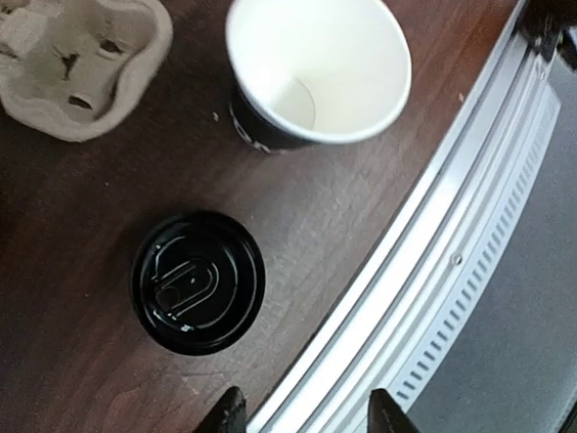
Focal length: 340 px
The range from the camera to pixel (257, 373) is 0.24 m.
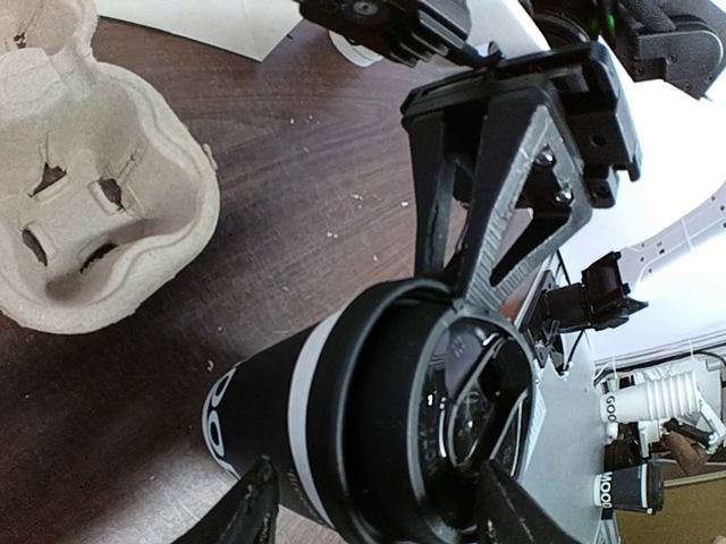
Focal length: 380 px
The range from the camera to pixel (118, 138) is 0.14 m.
